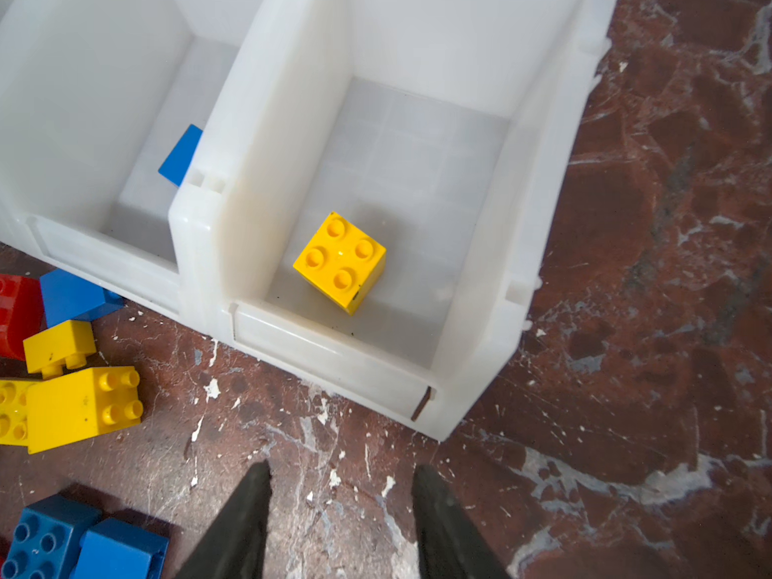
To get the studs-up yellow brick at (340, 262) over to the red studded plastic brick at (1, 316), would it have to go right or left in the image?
left
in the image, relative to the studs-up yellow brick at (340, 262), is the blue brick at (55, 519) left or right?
left
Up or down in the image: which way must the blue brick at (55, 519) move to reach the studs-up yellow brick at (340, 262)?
up
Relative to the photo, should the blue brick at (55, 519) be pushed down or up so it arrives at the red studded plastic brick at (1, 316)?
up
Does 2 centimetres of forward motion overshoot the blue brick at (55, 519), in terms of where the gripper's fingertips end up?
no
